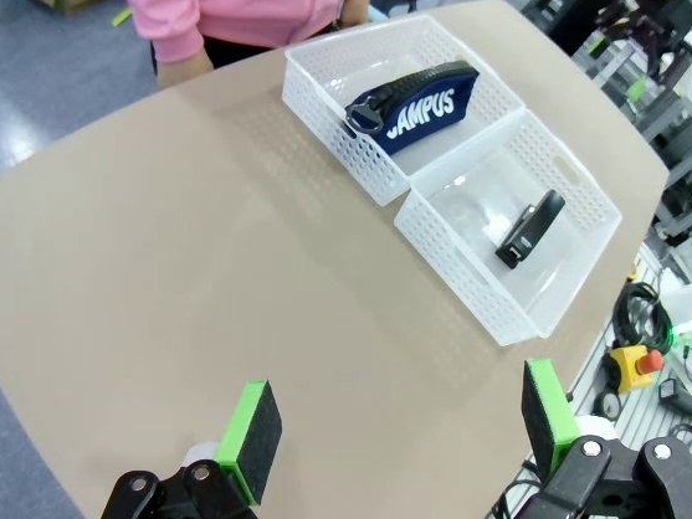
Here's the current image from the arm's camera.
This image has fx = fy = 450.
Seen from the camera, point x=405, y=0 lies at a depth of 167.1 centimetres.
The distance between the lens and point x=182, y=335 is 38.6 centimetres.
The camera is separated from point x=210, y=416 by 36.2 centimetres.
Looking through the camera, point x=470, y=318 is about 49.3 centimetres away.
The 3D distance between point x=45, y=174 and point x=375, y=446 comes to 43.8 centimetres.
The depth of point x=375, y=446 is 39.7 centimetres.
